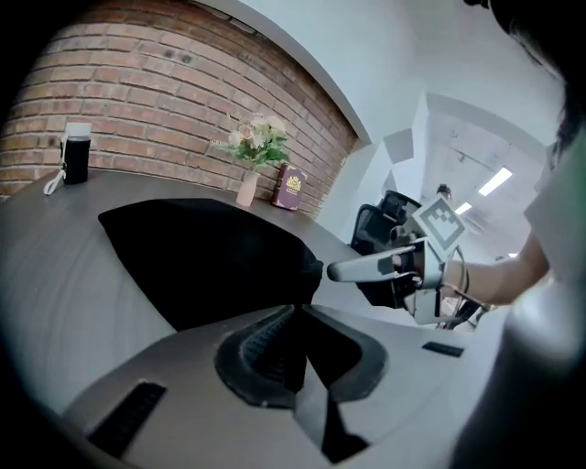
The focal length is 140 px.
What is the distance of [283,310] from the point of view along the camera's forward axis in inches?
3.72

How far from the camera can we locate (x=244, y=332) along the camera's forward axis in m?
0.063

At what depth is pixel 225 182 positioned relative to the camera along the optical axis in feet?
1.821

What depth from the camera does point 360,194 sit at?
914 millimetres

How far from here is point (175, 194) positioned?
0.325 metres

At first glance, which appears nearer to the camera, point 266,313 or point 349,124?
point 266,313

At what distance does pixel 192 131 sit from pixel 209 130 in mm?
62

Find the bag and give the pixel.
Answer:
[207, 257]

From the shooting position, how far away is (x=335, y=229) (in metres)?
0.988

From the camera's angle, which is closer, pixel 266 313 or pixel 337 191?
pixel 266 313

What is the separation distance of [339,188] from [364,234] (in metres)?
0.392

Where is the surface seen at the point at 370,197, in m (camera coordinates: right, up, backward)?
(0.622, 0.305, -1.023)

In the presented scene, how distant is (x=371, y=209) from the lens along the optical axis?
866 millimetres

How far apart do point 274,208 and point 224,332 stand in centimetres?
61.9

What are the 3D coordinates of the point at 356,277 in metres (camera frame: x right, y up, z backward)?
(0.071, -0.048, -0.146)

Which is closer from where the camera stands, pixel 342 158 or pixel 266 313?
pixel 266 313

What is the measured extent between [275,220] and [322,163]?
58.2 cm

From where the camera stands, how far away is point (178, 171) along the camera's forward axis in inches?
16.17
